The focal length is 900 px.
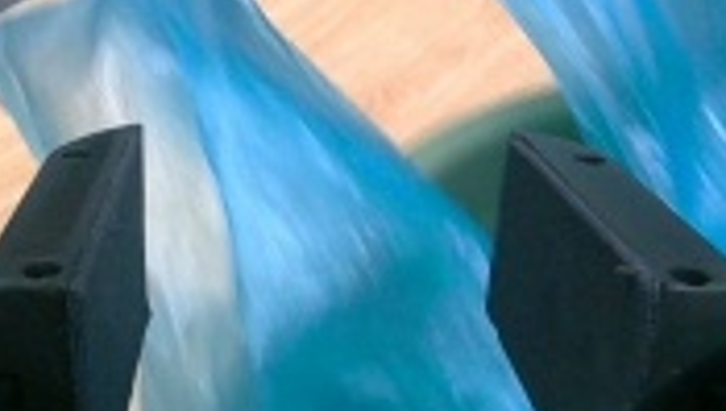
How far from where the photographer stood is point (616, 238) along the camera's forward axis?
0.083 metres

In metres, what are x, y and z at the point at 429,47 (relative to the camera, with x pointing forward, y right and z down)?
(0.503, 0.034, -0.087)

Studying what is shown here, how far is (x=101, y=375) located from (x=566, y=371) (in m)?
0.044

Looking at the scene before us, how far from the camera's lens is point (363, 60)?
19.34 inches

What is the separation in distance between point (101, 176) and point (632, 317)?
0.052m

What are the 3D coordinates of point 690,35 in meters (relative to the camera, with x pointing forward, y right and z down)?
(0.168, 0.057, -0.030)

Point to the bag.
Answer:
[296,300]

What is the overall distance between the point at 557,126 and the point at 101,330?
0.142m

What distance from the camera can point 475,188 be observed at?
0.195 meters

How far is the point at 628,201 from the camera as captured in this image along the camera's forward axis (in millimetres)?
90

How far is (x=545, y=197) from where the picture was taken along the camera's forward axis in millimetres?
95

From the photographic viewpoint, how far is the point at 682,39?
6.60 inches

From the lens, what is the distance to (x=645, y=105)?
168 mm

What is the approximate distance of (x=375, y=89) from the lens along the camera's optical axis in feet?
1.569
